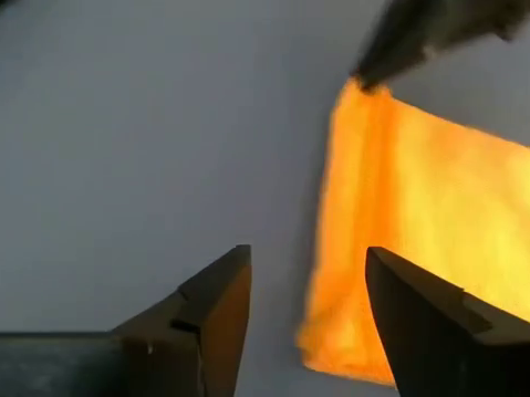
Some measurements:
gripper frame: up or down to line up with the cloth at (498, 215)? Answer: Down
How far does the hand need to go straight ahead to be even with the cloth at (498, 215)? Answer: Approximately 0.092m
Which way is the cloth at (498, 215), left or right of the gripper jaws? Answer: Right
